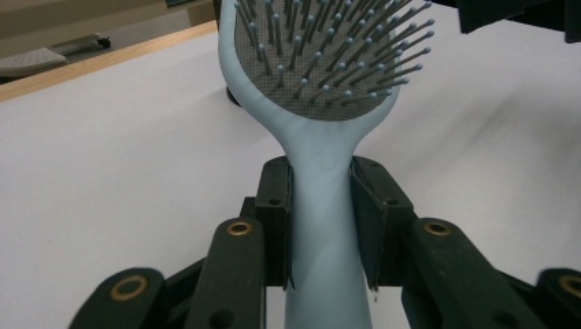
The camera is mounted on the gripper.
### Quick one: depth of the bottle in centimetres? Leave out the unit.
Bottle not visible

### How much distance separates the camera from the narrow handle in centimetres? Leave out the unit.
8.8

